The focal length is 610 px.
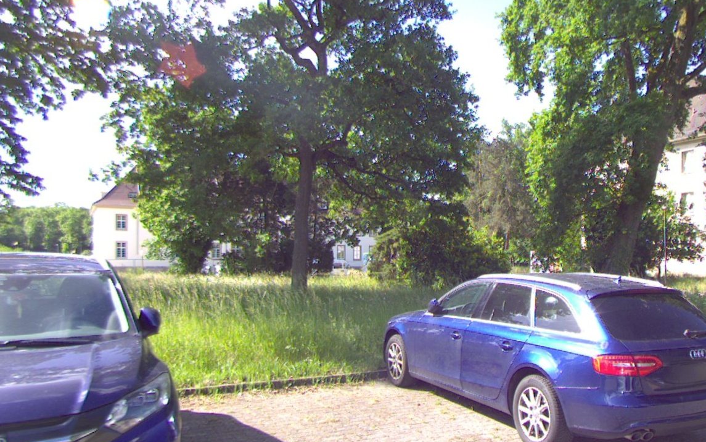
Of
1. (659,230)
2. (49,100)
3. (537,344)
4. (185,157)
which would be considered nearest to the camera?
(537,344)

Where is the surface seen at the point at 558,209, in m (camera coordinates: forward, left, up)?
(21.05, -7.36, 0.41)

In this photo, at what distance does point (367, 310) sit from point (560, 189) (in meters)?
12.1

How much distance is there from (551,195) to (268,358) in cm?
1545

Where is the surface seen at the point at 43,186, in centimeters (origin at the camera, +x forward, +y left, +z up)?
(2753, 1301, 137)

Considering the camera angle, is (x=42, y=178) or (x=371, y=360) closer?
(x=371, y=360)

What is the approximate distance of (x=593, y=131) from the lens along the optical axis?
64.7ft

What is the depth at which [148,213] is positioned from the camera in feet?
148

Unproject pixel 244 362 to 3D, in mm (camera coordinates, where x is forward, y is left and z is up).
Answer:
(7896, 1374, -1753)

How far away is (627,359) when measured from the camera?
14.2 feet

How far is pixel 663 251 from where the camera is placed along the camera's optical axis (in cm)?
4367

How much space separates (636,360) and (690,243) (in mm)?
42602

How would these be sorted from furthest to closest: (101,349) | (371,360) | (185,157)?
(185,157)
(371,360)
(101,349)

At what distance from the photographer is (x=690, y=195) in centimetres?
4903

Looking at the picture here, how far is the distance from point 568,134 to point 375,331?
13.9 meters

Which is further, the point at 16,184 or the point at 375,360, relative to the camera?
the point at 16,184

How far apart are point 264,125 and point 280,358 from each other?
10843 mm

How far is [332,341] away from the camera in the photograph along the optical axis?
342 inches

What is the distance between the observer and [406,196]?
29.8 metres

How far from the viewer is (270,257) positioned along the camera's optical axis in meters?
44.4

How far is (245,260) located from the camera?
4455 cm

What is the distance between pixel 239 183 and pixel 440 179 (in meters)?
24.6

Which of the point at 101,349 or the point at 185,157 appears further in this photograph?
the point at 185,157
